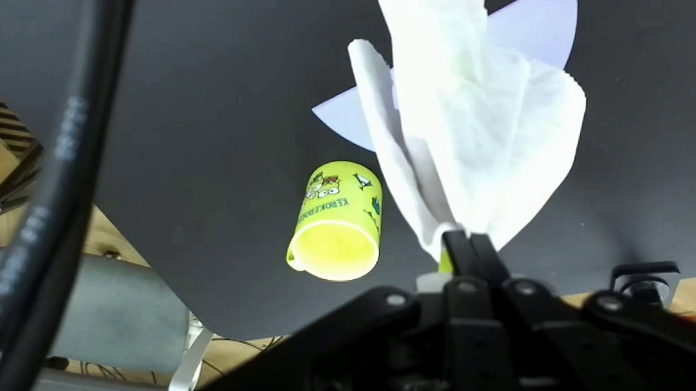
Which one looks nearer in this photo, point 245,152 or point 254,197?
point 245,152

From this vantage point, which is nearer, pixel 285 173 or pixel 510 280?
pixel 510 280

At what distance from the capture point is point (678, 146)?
0.500 metres

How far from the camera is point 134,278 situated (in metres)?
1.368

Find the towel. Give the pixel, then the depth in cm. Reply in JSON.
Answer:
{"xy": [467, 129], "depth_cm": 17.9}

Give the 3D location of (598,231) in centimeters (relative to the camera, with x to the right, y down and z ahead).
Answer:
(29.3, 4.3, 58.5)

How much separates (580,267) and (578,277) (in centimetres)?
1.9

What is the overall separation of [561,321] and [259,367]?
0.063 meters

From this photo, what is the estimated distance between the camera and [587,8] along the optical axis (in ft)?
1.390

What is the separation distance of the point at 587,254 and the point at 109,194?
0.580 m

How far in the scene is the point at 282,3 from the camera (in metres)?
0.451

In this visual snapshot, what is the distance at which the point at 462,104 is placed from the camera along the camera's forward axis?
183 mm

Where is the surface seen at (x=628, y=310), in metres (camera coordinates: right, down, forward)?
(0.064, 0.026, 0.114)

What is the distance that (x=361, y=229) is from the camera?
490mm

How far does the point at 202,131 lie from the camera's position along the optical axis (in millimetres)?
550

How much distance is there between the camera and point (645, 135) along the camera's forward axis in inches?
19.51

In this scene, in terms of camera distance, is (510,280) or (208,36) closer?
(510,280)

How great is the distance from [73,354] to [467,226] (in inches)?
63.45
